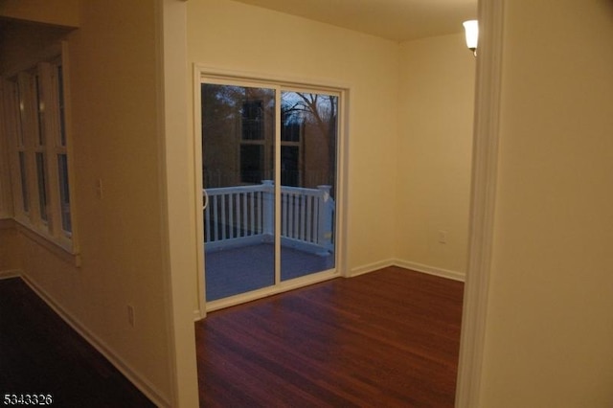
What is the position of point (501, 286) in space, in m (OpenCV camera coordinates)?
(0.51, 0.22, 1.18)

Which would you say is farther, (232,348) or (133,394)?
(232,348)

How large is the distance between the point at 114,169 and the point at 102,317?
107cm

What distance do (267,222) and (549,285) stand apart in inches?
135

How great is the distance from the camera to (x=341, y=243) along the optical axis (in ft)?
16.3

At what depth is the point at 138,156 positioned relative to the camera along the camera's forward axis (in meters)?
2.41

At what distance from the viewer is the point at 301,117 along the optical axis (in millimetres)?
4492

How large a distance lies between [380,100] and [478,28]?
3944 millimetres

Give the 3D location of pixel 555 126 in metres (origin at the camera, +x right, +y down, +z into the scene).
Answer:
(0.58, -0.18, 1.06)

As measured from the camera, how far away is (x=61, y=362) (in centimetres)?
299

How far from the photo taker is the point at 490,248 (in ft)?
3.90

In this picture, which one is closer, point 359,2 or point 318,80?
point 359,2

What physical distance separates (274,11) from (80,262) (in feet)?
8.57

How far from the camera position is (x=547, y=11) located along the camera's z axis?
106 centimetres

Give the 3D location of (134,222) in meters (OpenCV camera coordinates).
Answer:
(-0.97, 0.10, 2.53)

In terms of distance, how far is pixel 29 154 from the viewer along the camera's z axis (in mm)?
4332

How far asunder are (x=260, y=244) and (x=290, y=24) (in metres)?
2.08

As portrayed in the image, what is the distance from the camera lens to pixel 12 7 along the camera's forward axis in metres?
2.82

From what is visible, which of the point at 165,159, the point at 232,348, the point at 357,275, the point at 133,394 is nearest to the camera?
the point at 165,159

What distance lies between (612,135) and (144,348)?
2.48 m

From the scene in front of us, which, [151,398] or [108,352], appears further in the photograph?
[108,352]

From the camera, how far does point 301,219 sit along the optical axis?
4.70 meters

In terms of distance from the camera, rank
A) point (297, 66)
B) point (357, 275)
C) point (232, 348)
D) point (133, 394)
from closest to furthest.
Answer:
point (133, 394), point (232, 348), point (297, 66), point (357, 275)
